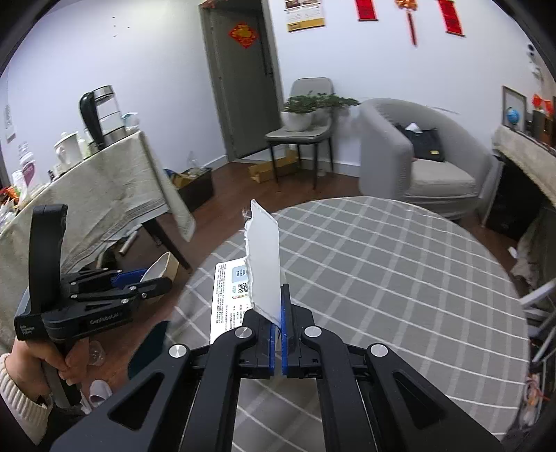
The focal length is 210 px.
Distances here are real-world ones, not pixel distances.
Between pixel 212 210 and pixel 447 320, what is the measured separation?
5.016ft

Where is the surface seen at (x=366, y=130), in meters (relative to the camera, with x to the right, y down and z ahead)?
(0.448, -0.519, 0.915)

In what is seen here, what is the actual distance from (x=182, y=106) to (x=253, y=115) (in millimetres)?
919

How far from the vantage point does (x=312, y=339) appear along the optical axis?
0.244 ft

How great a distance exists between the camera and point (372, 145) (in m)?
0.891

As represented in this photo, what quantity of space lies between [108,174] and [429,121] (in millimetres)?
1609

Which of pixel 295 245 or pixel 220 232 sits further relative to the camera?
pixel 220 232

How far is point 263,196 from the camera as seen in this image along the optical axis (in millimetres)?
1550

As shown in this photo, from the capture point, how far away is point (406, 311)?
19.4 centimetres

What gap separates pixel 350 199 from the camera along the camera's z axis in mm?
381

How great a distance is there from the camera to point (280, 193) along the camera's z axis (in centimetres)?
155.6

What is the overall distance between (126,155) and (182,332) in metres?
0.572

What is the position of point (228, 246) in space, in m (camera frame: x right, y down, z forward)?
(-0.076, 0.018, 0.325)

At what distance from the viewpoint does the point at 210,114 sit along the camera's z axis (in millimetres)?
1991

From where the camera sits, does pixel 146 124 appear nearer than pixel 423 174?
No

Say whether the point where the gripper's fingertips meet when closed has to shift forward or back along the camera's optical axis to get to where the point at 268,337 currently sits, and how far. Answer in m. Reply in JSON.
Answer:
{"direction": "back", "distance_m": 0.047}

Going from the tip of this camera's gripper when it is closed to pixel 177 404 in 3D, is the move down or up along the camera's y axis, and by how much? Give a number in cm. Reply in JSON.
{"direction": "down", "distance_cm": 1.8}

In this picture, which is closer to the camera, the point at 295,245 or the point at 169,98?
the point at 295,245

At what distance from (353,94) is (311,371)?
167.0 centimetres

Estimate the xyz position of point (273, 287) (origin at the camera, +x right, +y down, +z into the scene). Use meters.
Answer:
(-0.002, 0.026, 0.104)

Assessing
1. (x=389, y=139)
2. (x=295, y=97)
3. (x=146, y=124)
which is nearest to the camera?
(x=389, y=139)

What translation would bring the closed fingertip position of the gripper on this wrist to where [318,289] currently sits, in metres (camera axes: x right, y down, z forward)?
(0.047, 0.028, 0.112)

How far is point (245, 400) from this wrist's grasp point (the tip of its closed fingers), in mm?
118

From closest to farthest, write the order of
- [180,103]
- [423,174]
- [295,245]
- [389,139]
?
[295,245], [389,139], [423,174], [180,103]

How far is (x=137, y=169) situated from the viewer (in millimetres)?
537

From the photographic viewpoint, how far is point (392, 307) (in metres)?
0.202

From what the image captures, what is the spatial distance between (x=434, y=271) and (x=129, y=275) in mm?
376
